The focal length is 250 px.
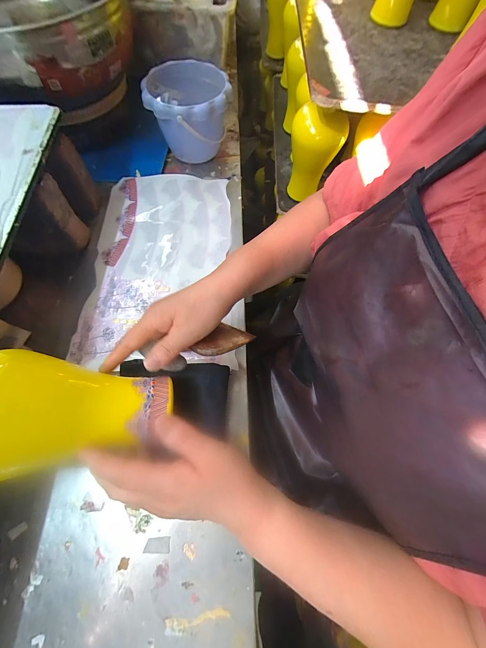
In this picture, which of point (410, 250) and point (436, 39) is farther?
point (436, 39)

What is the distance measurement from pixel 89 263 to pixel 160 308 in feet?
0.845

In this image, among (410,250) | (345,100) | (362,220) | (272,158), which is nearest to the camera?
(410,250)

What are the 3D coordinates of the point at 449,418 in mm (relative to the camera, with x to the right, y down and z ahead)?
(128, 59, 155)

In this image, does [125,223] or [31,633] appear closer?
[31,633]

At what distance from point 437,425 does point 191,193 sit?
0.509 meters

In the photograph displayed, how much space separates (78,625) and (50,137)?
0.586 metres

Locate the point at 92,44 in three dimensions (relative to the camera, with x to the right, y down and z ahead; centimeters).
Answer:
(-21.6, -40.0, 35.8)

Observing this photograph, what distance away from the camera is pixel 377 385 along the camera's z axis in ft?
0.625

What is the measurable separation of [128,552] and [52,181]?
48.3cm

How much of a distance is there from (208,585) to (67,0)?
3.313 feet

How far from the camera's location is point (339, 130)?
0.453m

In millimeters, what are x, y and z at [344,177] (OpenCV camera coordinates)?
(115, -167, 284)

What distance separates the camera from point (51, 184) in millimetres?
346

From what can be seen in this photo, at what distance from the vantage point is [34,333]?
1.220 feet

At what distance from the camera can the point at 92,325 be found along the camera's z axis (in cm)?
37.8

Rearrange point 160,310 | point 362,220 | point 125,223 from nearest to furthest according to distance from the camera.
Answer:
point 362,220 → point 160,310 → point 125,223

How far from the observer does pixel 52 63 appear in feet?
1.161

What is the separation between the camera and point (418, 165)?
187mm

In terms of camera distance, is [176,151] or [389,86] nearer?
[389,86]

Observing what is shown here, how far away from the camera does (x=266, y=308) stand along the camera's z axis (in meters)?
0.435

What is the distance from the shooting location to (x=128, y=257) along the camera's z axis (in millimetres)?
427

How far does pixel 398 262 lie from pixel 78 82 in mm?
554
